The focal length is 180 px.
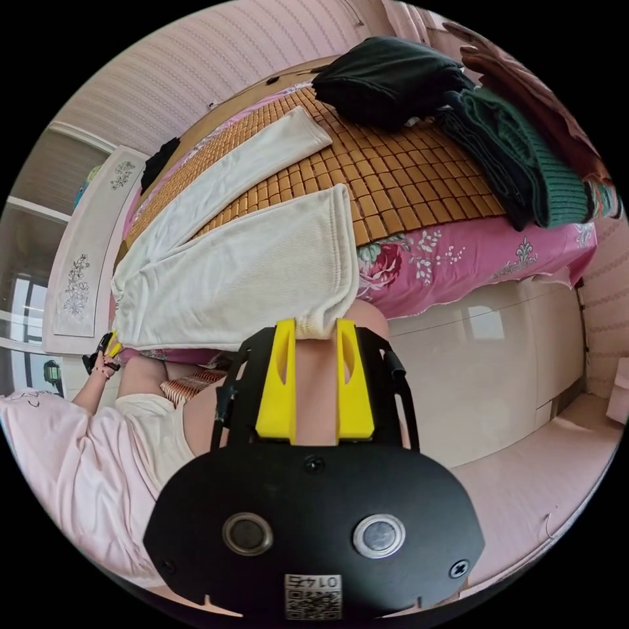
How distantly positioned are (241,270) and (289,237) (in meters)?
0.099

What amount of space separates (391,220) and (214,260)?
315 millimetres

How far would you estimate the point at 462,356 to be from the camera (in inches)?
23.25

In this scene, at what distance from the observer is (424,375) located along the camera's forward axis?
64.0 centimetres

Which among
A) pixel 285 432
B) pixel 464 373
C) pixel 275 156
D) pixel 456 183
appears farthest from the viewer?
pixel 464 373

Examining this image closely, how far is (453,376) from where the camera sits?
597mm

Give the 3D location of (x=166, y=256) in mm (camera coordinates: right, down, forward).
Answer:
(-414, -179, 390)

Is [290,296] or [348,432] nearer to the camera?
[348,432]

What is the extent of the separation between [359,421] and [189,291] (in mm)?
409

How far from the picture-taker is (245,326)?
0.285 metres

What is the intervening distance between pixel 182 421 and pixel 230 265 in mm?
263

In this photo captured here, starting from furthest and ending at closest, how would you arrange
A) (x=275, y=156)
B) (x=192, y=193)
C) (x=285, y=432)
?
(x=192, y=193) > (x=275, y=156) > (x=285, y=432)

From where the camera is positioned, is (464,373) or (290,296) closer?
(290,296)

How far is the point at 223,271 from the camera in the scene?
0.986 feet

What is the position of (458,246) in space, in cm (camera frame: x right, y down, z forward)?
(19.6, -10.4, 19.7)

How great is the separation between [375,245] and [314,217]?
0.302ft

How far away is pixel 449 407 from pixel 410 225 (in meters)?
0.735

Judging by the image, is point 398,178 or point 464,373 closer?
point 398,178

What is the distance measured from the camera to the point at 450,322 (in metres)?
0.621

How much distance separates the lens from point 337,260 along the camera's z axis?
214 mm

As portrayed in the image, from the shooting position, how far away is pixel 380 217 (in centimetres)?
22.8

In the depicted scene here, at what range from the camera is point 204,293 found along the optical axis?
317mm

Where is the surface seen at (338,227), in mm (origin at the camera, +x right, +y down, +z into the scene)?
(27, -117, 212)
